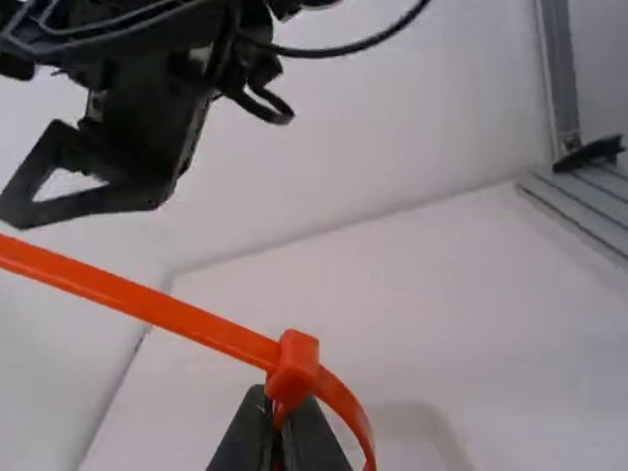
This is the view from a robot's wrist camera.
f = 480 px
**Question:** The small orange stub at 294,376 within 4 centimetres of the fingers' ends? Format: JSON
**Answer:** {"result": true}

